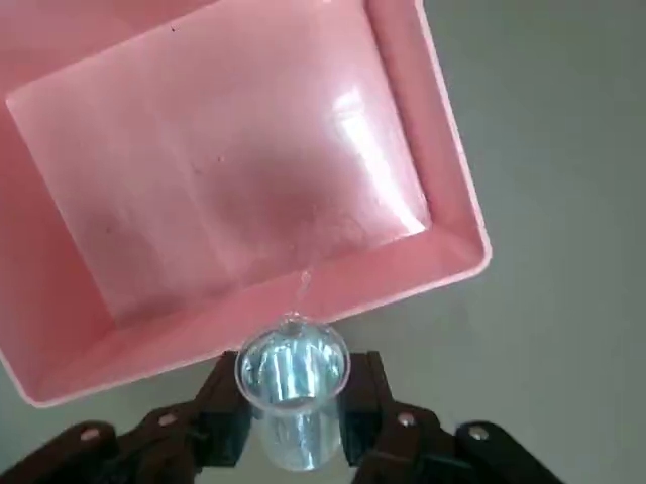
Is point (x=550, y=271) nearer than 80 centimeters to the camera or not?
yes
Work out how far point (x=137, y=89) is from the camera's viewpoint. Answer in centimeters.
approximately 31 centimeters
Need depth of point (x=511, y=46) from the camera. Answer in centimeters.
approximately 29 centimeters
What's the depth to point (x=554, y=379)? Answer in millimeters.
approximately 353 millimeters
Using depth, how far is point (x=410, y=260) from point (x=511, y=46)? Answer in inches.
approximately 7 inches
